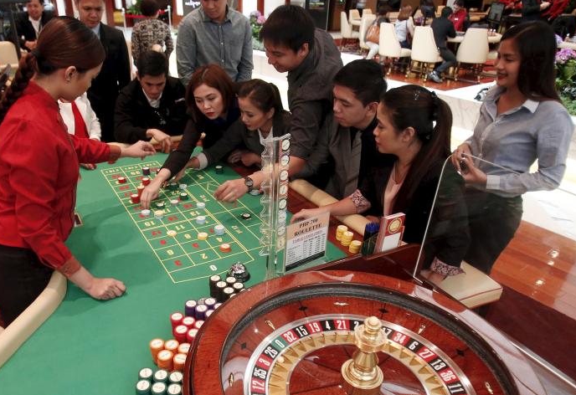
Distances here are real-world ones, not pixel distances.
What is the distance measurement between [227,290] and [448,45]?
992 cm

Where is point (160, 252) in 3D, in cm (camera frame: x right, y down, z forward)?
(-47, 20, 165)

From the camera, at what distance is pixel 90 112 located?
10.3 feet

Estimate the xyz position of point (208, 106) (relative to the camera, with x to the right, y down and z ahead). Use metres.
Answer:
(-0.42, -0.47, 2.40)

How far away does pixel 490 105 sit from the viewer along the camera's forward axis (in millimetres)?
2342

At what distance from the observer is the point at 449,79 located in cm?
816

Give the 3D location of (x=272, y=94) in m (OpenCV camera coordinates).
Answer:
(-0.08, -0.51, 2.30)

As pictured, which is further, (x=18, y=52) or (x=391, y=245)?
(x=18, y=52)

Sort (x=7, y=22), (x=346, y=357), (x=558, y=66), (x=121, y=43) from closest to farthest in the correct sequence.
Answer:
(x=346, y=357) < (x=121, y=43) < (x=558, y=66) < (x=7, y=22)

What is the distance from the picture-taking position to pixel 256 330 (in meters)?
1.01

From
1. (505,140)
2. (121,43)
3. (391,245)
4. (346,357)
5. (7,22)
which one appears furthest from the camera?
(7,22)

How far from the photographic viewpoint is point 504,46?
2.11m

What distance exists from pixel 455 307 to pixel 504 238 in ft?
2.43

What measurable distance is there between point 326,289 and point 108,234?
1031 mm

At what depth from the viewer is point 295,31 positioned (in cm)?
211

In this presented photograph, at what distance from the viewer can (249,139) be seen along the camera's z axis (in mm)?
2462

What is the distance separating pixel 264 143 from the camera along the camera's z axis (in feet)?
3.87

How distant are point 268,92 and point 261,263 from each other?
1.00 meters

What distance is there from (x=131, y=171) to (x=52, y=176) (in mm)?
1048

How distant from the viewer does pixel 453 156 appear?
134 cm

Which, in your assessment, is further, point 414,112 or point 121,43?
point 121,43

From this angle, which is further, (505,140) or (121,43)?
(121,43)

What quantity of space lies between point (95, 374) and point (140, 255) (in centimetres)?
58
